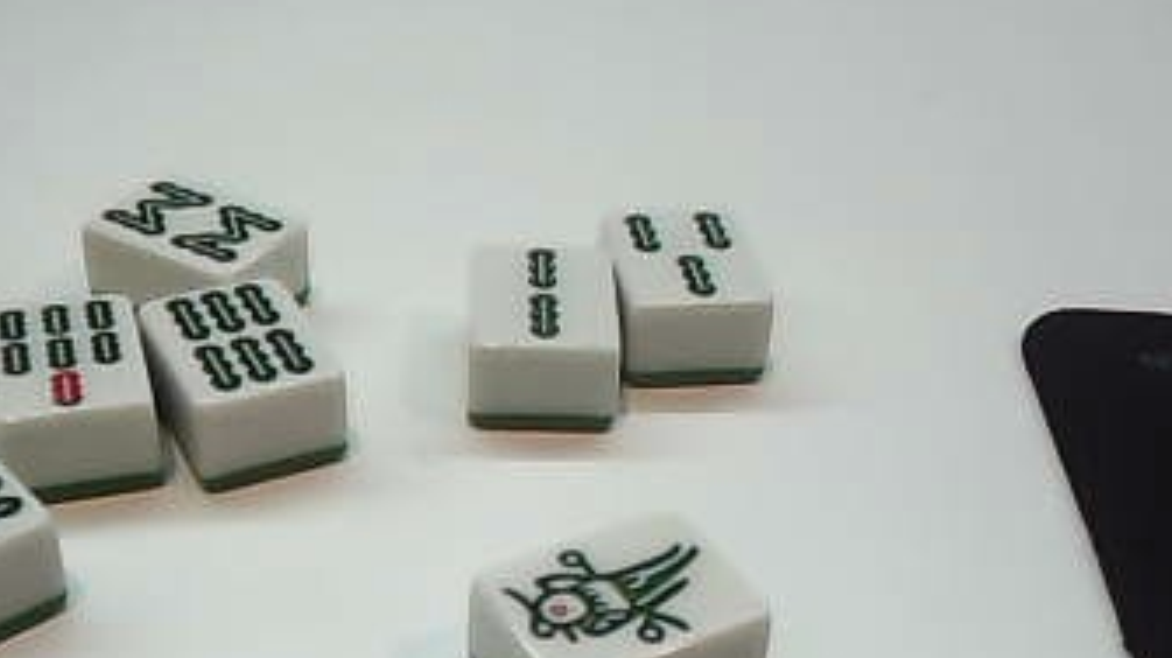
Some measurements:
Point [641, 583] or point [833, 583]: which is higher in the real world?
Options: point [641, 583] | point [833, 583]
point [641, 583]
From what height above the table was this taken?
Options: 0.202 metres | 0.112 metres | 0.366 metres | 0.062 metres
0.202 metres
